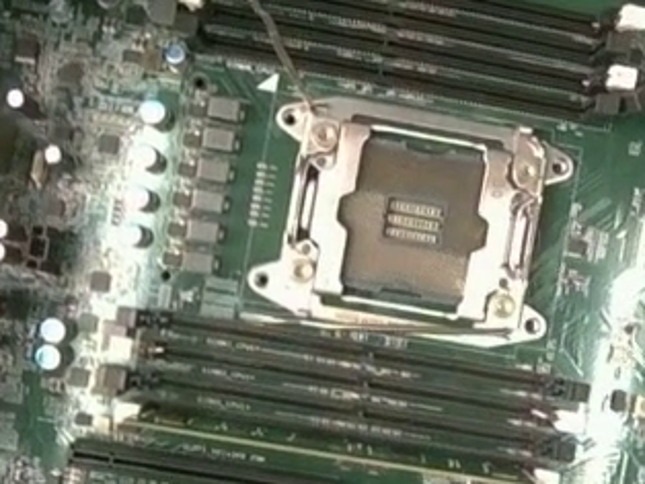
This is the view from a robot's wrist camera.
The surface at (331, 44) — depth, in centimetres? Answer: 28 cm.
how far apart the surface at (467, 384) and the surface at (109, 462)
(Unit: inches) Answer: 5 in.
